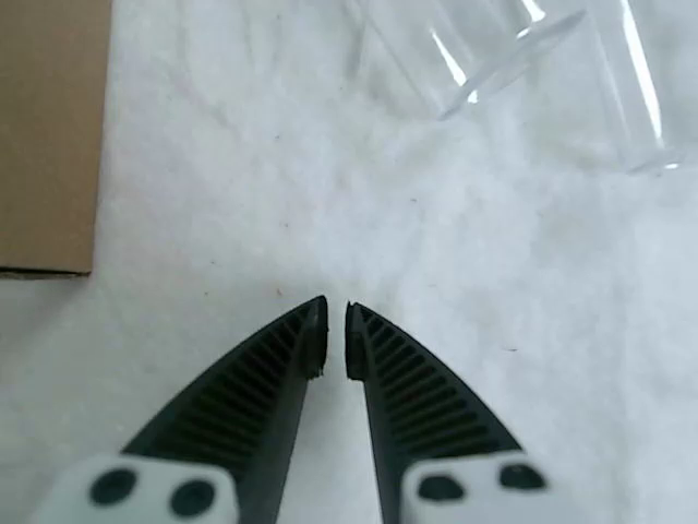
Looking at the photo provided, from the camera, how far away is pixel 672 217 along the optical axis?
0.19 meters

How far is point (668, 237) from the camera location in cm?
18.7

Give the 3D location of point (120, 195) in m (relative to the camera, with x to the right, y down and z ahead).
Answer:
(-0.083, -0.023, 0.174)

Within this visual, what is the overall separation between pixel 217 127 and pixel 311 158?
3.6cm

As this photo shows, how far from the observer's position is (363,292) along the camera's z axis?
176 millimetres

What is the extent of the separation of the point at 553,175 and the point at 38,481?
0.21 m

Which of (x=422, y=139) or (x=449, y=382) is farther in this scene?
(x=422, y=139)

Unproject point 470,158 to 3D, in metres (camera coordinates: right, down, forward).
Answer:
(0.043, -0.040, 0.188)

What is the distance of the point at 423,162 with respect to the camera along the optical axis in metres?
0.18

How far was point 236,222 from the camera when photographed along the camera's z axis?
176mm

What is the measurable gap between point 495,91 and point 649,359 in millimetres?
116

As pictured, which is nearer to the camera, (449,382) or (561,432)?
(449,382)

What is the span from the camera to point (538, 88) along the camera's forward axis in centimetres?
19.1

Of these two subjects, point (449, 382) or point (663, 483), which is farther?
point (663, 483)

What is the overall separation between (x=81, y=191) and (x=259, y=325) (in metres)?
0.07

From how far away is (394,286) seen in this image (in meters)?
0.18

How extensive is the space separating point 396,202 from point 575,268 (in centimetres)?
7.2

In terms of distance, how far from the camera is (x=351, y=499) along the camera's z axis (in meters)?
0.17

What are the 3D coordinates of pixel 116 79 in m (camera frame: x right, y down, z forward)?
(-0.088, -0.067, 0.179)

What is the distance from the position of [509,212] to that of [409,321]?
5.7 cm

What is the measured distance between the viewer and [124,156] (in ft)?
0.58
